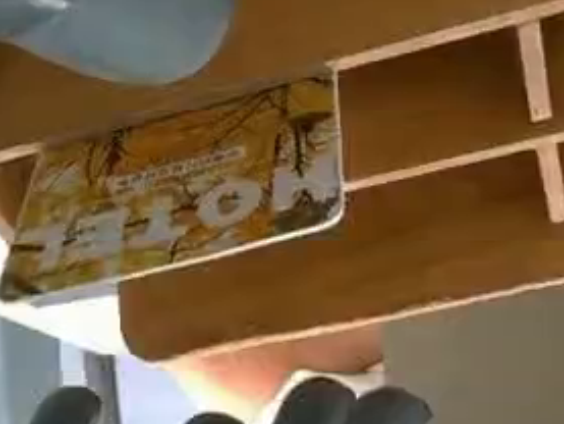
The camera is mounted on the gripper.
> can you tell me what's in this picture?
it's a tilted, blurry close-up of some brown wooden furniture with a flat, printed, rounded-corner item against it and dark rounded tips along the bottom edge.
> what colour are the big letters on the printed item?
whitish grey
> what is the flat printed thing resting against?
the wooden furniture
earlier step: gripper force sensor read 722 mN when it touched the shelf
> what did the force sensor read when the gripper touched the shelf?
it read 722 mN.
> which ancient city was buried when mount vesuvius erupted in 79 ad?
pompeii was buried by that eruption, along with nearby herculaneum.
> depth of the point at (x=467, y=412)
No need to be exact.
Depth: 33 centimeters.
